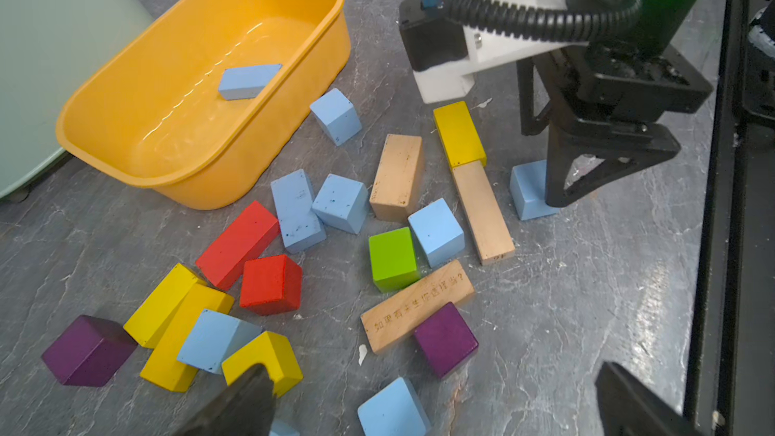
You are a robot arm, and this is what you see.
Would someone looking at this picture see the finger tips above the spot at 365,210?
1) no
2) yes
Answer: 1) no
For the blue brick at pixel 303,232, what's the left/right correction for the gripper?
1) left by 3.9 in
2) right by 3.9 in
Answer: 1) left by 3.9 in
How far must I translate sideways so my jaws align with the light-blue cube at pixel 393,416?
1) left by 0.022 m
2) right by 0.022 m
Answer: 1) left by 0.022 m
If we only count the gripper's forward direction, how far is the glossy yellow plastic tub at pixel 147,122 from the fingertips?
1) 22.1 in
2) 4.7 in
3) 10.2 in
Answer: 3) 10.2 in
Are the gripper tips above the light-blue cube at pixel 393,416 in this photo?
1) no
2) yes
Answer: 2) yes
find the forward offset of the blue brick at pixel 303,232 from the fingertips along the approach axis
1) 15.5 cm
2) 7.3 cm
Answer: 1) 15.5 cm
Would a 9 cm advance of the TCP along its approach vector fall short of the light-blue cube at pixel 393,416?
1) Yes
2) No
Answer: 2) No
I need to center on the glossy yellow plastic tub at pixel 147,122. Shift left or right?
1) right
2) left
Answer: 2) left
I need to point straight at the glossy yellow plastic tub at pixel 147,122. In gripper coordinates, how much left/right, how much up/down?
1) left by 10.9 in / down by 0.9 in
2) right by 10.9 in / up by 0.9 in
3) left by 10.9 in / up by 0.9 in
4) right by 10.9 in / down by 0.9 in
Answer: 1) left by 10.9 in / down by 0.9 in
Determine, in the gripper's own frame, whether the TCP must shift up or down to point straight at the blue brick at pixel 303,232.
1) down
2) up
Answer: 1) down
